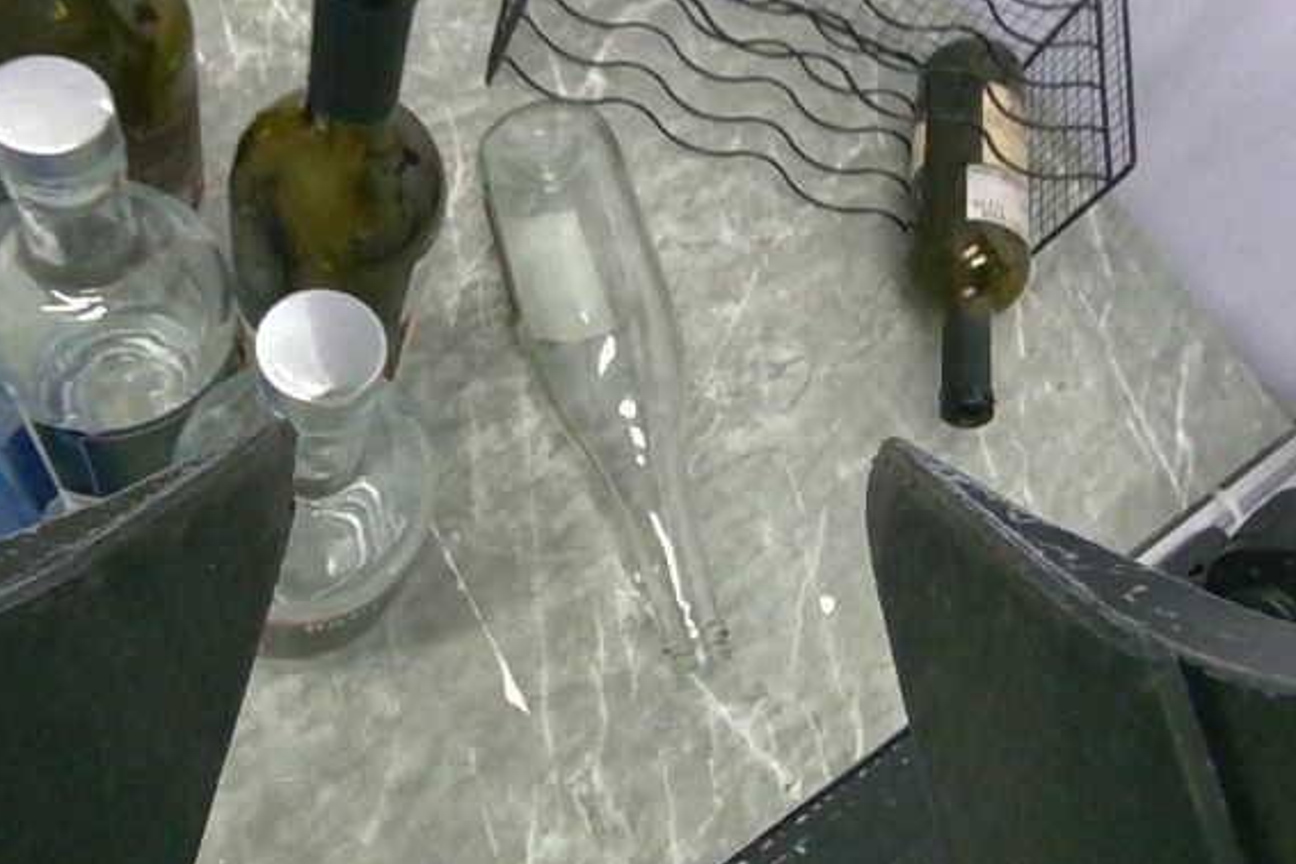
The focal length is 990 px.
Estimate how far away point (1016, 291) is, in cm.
59.8
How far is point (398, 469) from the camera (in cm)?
34.1
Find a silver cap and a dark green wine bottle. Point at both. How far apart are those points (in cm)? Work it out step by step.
Silver cap: pixel (46, 110), depth ~ 26.5 cm
Dark green wine bottle: pixel (968, 257), depth ~ 59.0 cm
Offset in the image plane ~ 36.4 cm
Depth offset = 59.0 - 26.5 = 32.5 cm
Straight-line distance = sqrt(offset in the image plane**2 + depth offset**2) = sqrt(36.4**2 + 32.5**2) = 48.8 cm
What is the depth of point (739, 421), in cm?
57.1
